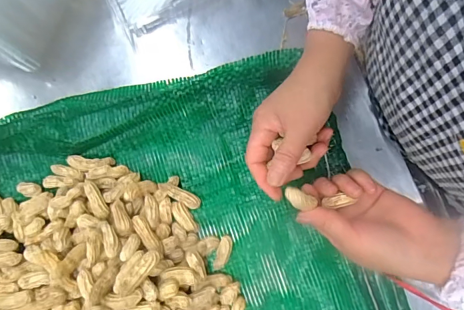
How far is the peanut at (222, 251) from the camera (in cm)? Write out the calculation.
Endpoints: (227, 235), (217, 270)
True size ≈ 4.0 cm
Size in pixels = √((227 − 217)² + (270 − 235)²) = 36 px
Focal length ≈ 370 px
Distance from the camera = focal length × true size ÷ size in pixels = 370 × 4.0 ÷ 36 = 41.1 cm
